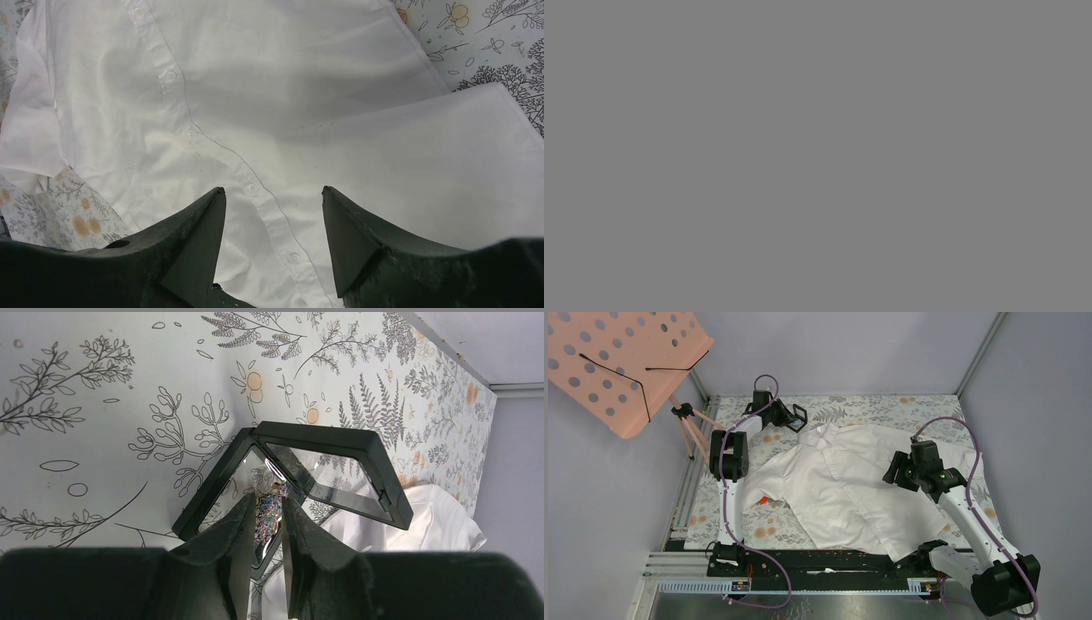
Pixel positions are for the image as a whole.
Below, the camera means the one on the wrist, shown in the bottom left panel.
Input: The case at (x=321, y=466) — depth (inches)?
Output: Approximately 5.3 inches.
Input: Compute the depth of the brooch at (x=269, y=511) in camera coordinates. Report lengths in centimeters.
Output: Approximately 16.7 centimeters.
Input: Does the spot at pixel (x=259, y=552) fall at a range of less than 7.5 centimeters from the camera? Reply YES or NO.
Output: NO.
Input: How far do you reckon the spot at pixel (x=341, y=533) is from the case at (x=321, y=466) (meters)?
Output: Approximately 0.124 meters.
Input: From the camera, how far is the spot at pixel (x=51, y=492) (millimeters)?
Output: Approximately 102 millimeters.
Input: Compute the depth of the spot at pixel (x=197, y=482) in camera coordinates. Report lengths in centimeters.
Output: Approximately 14.4 centimeters.
